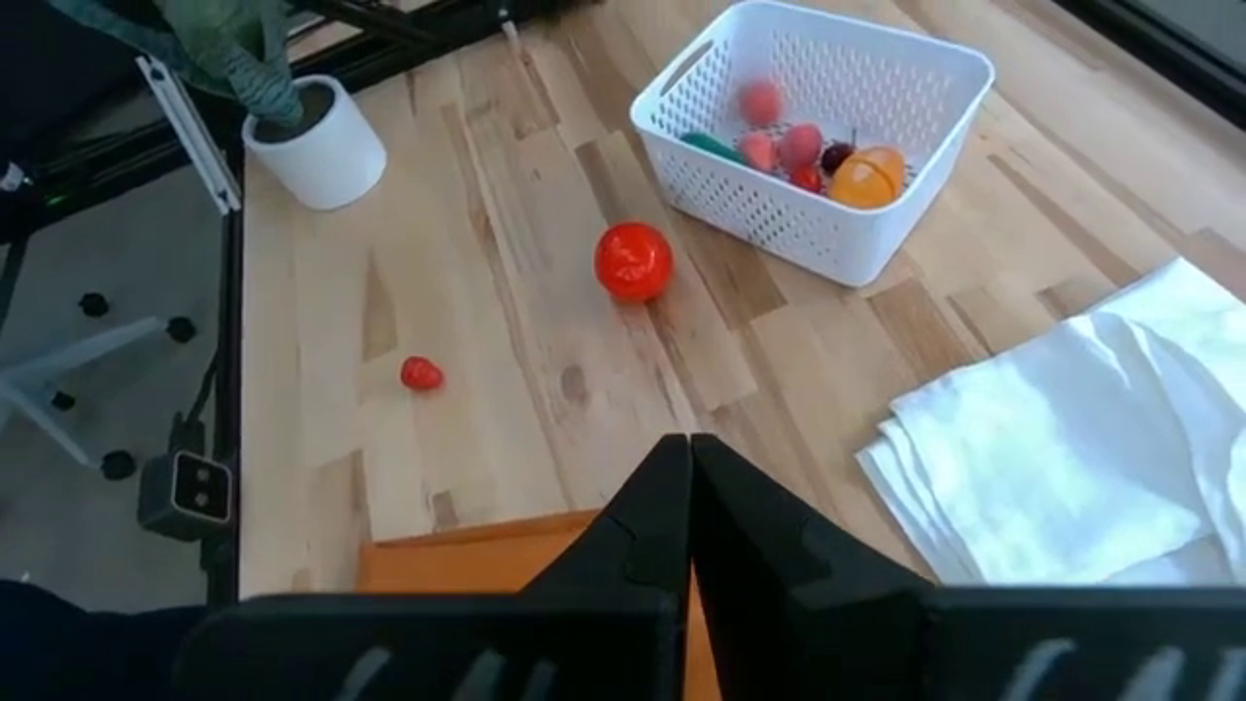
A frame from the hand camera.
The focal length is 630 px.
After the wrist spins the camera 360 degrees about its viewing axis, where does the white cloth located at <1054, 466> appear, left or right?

Right.

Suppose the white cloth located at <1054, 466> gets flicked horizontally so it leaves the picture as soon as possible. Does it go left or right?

Right.

